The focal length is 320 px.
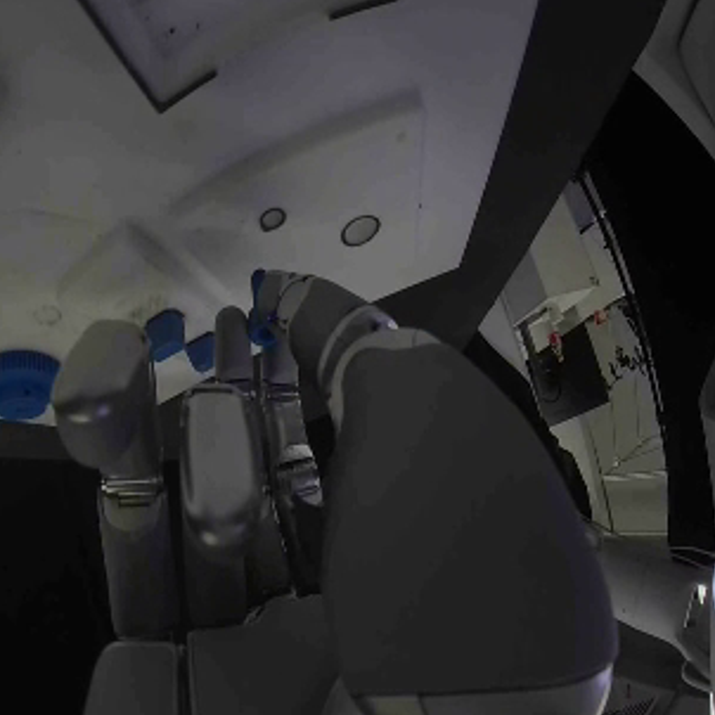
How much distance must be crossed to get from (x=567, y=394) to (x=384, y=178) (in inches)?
69.50

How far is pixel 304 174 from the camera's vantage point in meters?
0.123

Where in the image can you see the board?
(74, 147)

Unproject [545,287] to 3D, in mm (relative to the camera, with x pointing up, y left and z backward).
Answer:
(277, -869, -1329)

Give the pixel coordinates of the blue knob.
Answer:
(15,382)

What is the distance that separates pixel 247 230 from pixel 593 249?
284.9 cm

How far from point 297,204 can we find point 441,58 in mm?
77

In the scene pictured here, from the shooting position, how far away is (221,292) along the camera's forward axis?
0.170m

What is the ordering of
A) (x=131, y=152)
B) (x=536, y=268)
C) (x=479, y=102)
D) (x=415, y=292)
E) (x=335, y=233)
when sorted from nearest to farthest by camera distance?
(x=131, y=152), (x=479, y=102), (x=335, y=233), (x=415, y=292), (x=536, y=268)

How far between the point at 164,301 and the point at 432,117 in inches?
5.86

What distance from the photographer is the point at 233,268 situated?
15.8cm

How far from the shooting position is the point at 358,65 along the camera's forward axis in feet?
0.296

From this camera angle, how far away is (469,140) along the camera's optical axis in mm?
135

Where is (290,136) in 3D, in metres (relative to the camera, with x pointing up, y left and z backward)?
(0.066, 0.024, -0.106)

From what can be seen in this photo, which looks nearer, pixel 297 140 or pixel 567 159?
pixel 297 140

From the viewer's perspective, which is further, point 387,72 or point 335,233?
point 335,233

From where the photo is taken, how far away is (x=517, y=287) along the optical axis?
149.1 centimetres

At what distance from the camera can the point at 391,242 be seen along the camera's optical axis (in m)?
0.191

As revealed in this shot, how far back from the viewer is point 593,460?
345.5 centimetres
